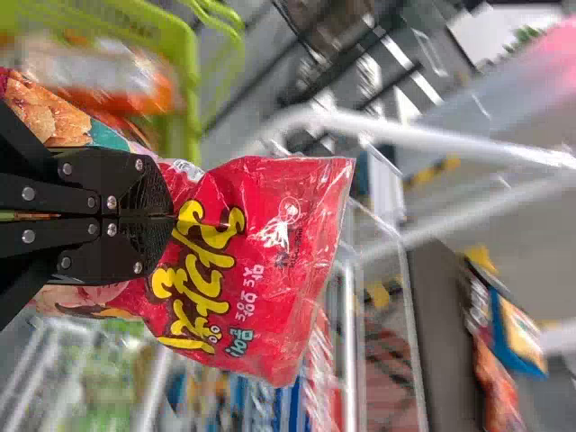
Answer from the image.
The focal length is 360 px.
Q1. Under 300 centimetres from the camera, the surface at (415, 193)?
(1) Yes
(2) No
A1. (1)

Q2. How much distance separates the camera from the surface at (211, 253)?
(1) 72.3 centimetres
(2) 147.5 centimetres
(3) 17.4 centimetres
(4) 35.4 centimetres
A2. (3)

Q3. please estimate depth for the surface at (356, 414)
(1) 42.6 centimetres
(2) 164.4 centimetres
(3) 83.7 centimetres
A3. (1)

